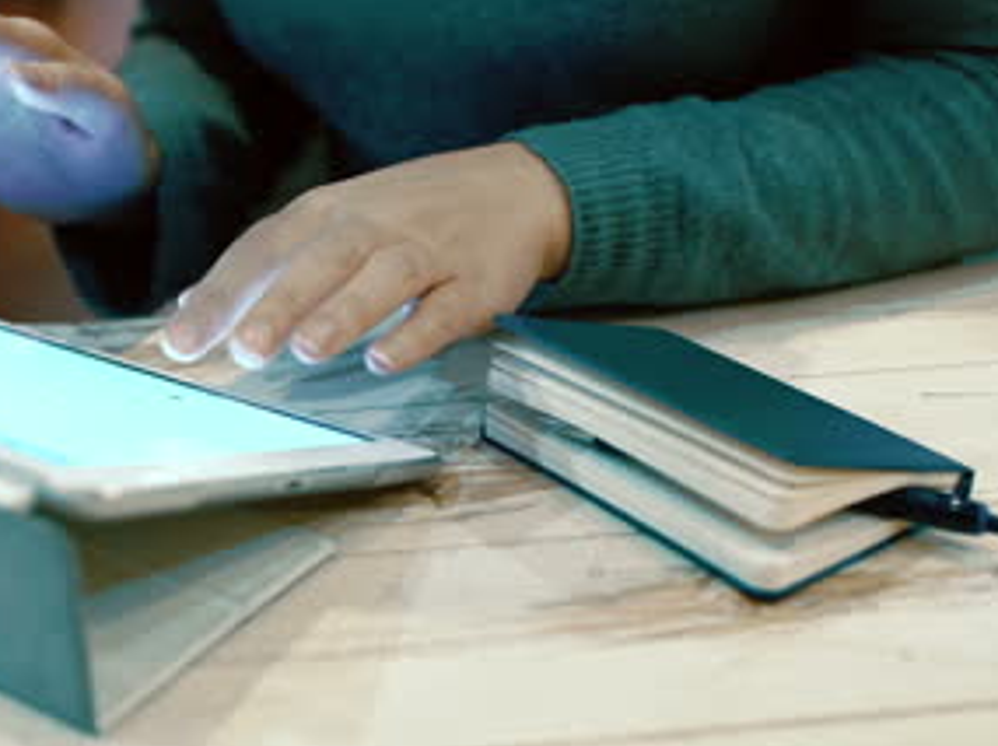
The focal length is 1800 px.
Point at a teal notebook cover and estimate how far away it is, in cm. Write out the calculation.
Location: (730, 397)
Opposite edges: (499, 320), (964, 474)
Span in the image = √((964 − 499)² + (474 − 320)²) = 490 px
True span ≈ 14.0 cm
Depth = focal length × true span / span in the image = 1800 × 14.0 / 490 = 51.4 cm
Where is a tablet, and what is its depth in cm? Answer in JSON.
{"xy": [1, 404], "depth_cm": 49.8}
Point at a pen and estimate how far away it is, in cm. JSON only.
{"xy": [936, 509], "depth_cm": 49.5}
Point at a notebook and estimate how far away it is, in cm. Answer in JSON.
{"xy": [716, 453], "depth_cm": 48.8}
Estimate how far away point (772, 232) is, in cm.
67.1
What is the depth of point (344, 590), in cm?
49.0
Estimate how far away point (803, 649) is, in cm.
46.0
